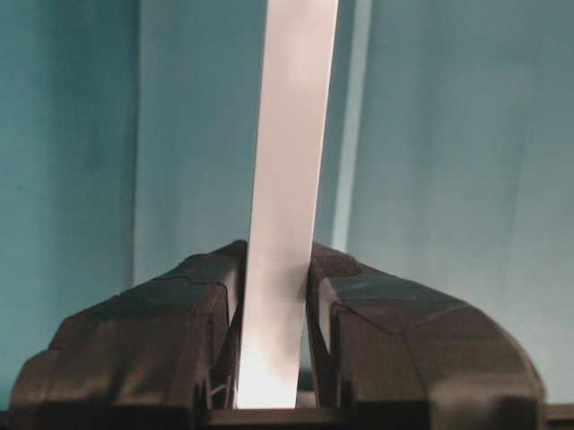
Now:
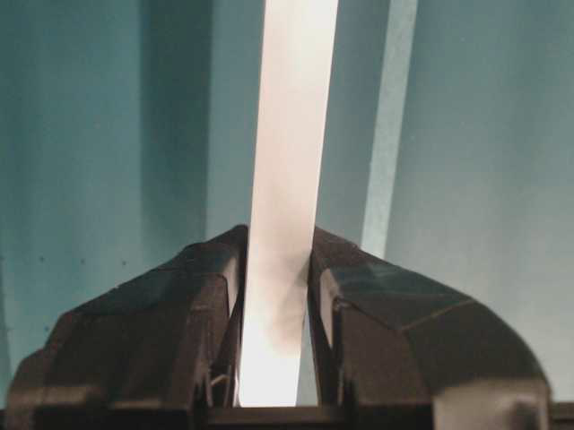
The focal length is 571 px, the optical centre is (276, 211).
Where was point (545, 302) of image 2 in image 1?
[440, 267]
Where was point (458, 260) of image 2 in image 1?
[390, 242]
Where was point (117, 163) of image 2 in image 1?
[209, 188]
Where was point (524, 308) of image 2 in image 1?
[428, 270]
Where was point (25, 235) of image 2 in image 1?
[157, 227]
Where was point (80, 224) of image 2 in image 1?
[187, 221]
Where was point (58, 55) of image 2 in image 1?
[184, 133]
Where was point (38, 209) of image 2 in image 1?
[165, 213]
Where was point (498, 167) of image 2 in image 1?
[408, 191]
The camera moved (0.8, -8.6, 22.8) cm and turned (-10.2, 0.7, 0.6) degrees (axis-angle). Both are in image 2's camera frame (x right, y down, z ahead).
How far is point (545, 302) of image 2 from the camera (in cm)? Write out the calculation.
Match in image 1: (440, 267)
Lens distortion: small
Without the rotation = (440, 267) rotated by (10.2, -0.7, -0.6) degrees = (432, 163)
Parallax in y = 163 - 302 = -139 px
Pixels from centre = 163 - 211 = -48 px
Depth = (focal length * move down - pixels from centre * move ahead) / parallax = (571 * (-8.6) - (-48) * 22.8) / (-139) = (-4910.6 - (-1094.4)) / (-139) = -3816.2 / (-139) = 27.5 cm
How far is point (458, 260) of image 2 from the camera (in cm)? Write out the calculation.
Match in image 1: (390, 242)
Lens distortion: small
Without the rotation = (390, 242) rotated by (10.2, -0.7, -0.6) degrees = (383, 139)
Parallax in y = 139 - 260 = -121 px
Pixels from centre = 139 - 211 = -72 px
Depth = (focal length * move down - pixels from centre * move ahead) / parallax = (571 * (-8.6) - (-72) * 22.8) / (-121) = (-4910.6 - (-1641.6)) / (-121) = -3269 / (-121) = 27.0 cm
